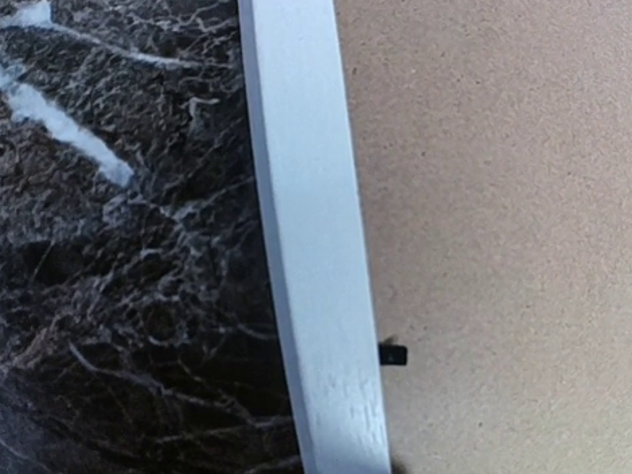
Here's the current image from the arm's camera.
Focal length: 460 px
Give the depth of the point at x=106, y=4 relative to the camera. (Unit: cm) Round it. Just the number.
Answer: 8
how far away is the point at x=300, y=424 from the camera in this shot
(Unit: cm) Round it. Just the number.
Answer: 9
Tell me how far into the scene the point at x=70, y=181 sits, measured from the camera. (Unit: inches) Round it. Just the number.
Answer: 3
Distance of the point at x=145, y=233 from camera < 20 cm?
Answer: yes
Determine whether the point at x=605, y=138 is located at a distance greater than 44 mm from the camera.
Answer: yes
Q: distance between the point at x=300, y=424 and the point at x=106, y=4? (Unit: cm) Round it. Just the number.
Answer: 9
